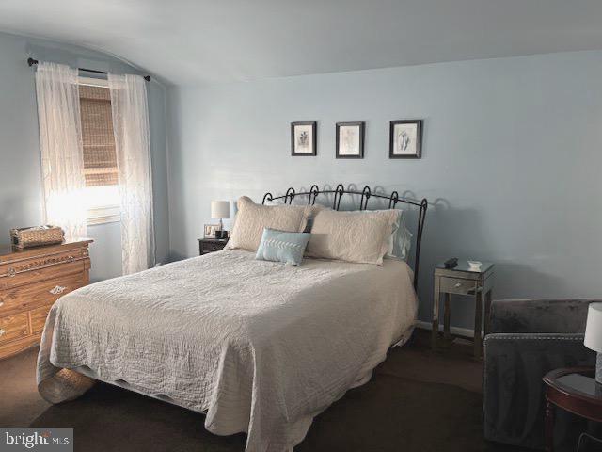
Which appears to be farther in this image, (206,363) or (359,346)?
(359,346)

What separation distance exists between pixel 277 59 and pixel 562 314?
3018 millimetres

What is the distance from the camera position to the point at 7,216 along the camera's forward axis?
14.3ft

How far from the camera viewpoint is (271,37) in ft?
13.8

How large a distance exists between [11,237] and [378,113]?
3115mm

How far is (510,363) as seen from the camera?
104 inches

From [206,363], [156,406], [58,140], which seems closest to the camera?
[206,363]

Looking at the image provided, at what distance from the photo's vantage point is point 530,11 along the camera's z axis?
328cm

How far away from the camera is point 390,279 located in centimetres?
379

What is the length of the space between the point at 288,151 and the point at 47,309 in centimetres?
246

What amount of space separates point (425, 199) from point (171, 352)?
2440mm

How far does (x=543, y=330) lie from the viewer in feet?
9.92

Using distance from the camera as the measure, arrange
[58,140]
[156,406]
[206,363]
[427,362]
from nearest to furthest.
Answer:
1. [206,363]
2. [156,406]
3. [427,362]
4. [58,140]

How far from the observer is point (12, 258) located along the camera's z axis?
3932 millimetres

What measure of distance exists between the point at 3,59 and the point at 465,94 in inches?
144

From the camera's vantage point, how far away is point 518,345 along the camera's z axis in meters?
2.62

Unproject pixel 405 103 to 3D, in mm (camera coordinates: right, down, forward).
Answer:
(858, -1004, 4355)

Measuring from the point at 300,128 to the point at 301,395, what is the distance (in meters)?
2.77

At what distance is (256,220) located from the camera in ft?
14.6

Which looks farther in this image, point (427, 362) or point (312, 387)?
point (427, 362)

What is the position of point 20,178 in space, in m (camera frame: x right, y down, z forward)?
(-2.34, -0.40, 4.44)

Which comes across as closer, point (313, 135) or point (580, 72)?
point (580, 72)

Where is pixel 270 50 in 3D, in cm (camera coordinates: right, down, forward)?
(-26, -147, 445)
